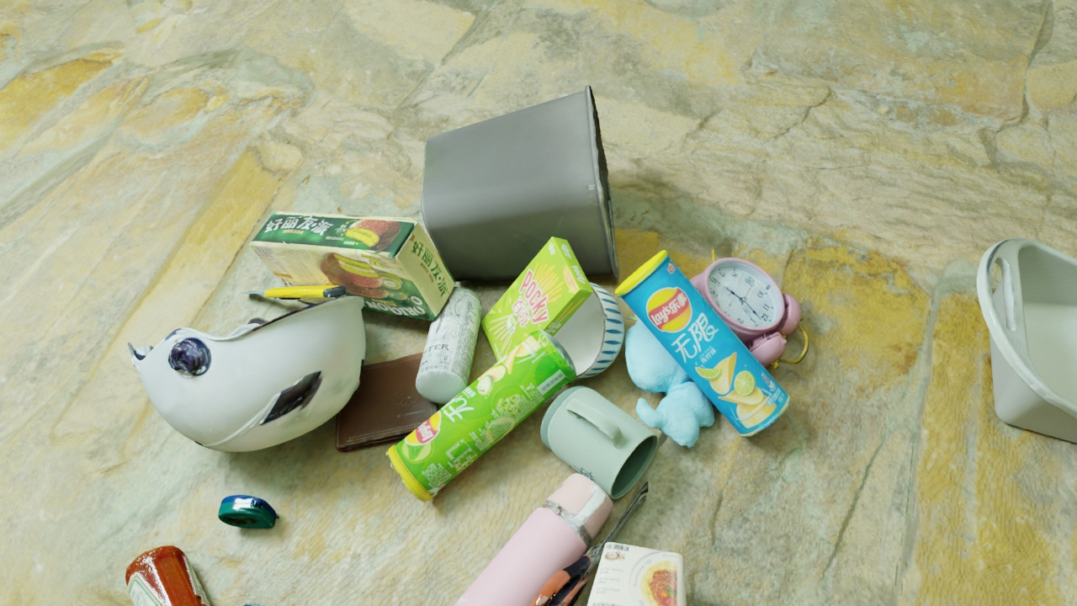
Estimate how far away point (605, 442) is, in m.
0.78
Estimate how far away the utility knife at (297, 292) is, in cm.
97.1
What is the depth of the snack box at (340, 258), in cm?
94.4
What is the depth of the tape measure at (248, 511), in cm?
83.4
